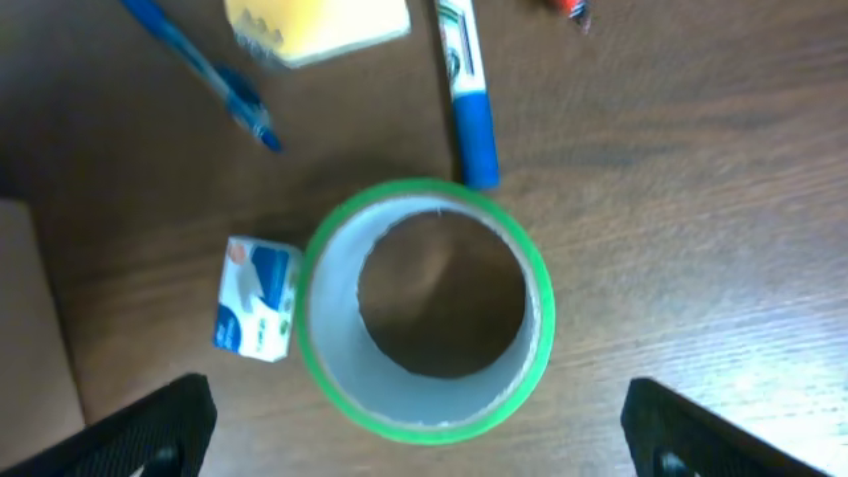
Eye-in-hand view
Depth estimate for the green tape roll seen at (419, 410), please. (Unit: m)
The green tape roll sits about 0.158 meters away.

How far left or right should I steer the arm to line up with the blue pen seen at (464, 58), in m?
Maybe 0.017 meters to the right.

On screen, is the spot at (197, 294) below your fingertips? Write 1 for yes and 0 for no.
0.

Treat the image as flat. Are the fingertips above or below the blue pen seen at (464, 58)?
In the image, the fingertips are below the blue pen seen at (464, 58).

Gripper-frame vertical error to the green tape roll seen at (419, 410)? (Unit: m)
It's 0.052 meters down.

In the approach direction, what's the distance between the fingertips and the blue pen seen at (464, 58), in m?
Approximately 0.120 meters.

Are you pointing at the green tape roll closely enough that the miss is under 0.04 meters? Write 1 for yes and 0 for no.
0

